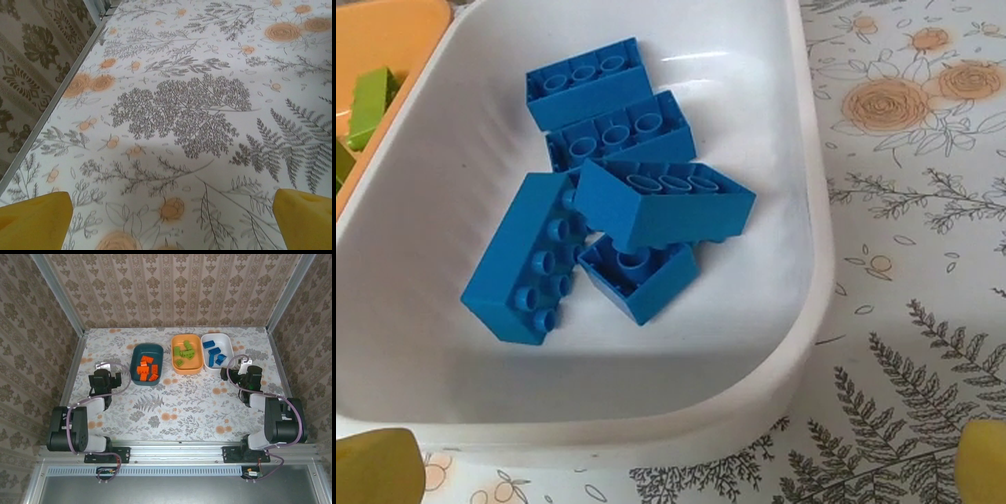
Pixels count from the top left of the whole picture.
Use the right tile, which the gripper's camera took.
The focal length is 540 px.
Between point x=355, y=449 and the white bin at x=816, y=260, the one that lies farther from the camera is the white bin at x=816, y=260.
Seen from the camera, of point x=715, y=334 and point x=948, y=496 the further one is point x=715, y=334.
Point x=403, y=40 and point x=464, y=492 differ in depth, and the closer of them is point x=464, y=492.
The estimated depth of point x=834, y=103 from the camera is 26cm.
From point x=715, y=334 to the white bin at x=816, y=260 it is 8cm.
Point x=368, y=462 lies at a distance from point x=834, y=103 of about 24cm.
